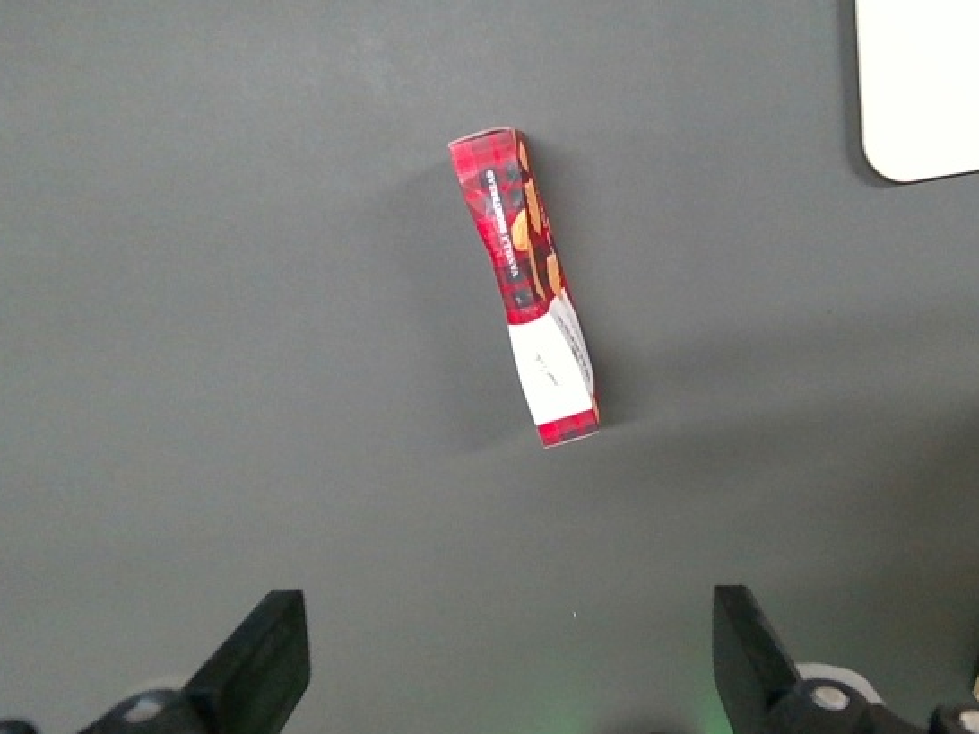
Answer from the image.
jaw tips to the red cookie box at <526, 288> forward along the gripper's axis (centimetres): 31.2
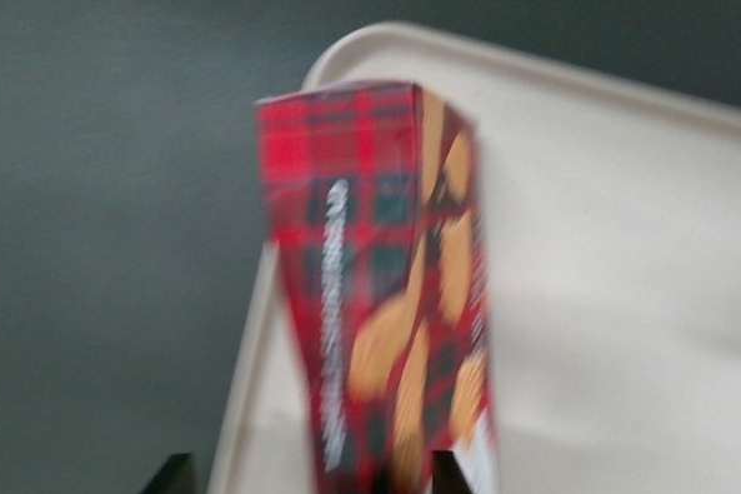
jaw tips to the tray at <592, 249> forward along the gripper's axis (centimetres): 6.3
